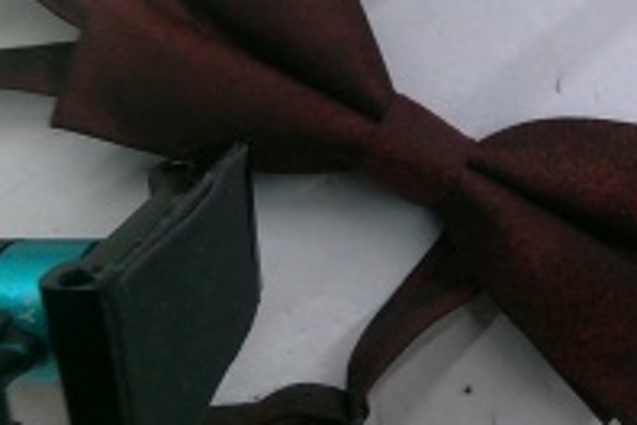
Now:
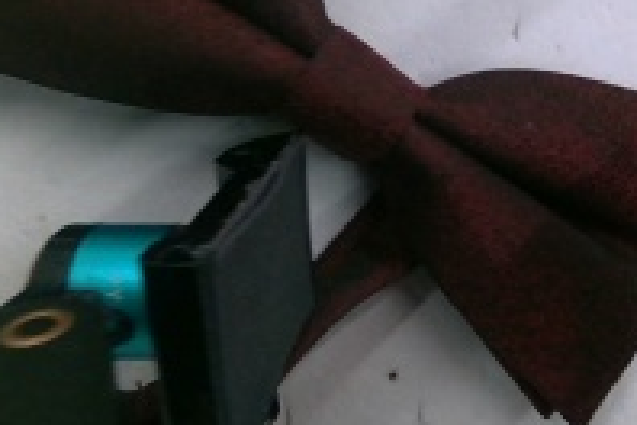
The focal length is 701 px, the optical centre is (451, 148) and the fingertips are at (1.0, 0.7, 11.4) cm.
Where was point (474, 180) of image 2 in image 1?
[521, 214]
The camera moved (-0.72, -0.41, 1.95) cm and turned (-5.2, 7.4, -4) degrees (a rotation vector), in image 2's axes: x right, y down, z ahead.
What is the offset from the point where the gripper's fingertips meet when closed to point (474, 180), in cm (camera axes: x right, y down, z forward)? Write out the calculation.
Same point in image 1: (521, 214)
Lens distortion: small
Corrected for the turn = (521, 214) rotated by (5.2, -7.4, 4) degrees = (428, 152)
Shift in x = 428 - 474 = -46 px
Pixels from centre = 428 - 451 = -23 px
Depth = (focal length · move right - pixels from centre · move ahead) / shift = (701 · (-0.72) - (-23) · 1.95) / (-46) = (-504.72 - (-44.85)) / (-46) = -459.87 / (-46) = 10.0 cm
Right of the camera = (x - centre x) · depth / focal length = (474 - 451) · 10.0 / 701 = 0.3 cm
Down from the camera = (y - centre y) · depth / focal length = (180 - 148) · 10.0 / 701 = 0.5 cm
Offset = (right, down, depth) - fingertips = (0.3, 0.5, 10.0) - (1.0, 0.7, 11.4) = (-0.7, -0.2, -1.4) cm
Is that point where the fingertips would close? yes
